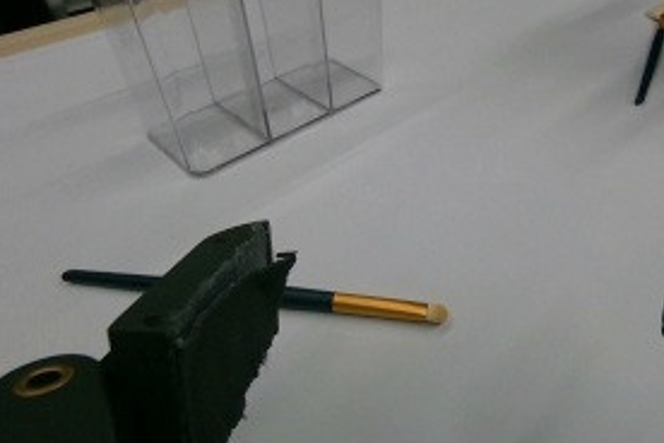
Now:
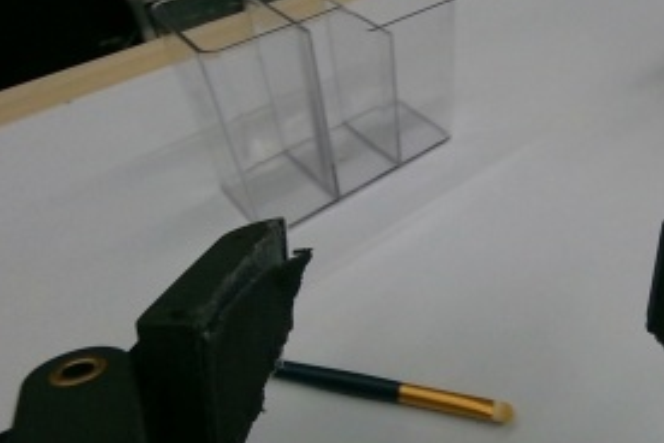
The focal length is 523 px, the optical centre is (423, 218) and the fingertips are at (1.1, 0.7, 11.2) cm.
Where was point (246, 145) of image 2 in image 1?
[178, 96]
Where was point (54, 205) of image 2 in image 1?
out of view
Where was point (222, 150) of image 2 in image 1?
[153, 101]
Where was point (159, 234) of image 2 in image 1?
[83, 182]
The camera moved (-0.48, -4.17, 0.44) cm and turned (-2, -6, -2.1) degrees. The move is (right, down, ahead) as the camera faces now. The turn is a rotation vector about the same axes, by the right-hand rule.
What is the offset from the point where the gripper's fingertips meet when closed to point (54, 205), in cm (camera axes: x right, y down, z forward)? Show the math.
Same point in image 1: out of view, so can't triangulate
Estimated depth ≈ 27.9 cm
Right of the camera ≈ -19.9 cm
Down from the camera ≈ -0.7 cm
Offset = (right, down, depth) - fingertips = (-19.9, -0.7, 27.9) - (1.1, 0.7, 11.2) = (-21.0, -1.4, 16.7) cm
If I closed now, would that point be between the fingertips? no
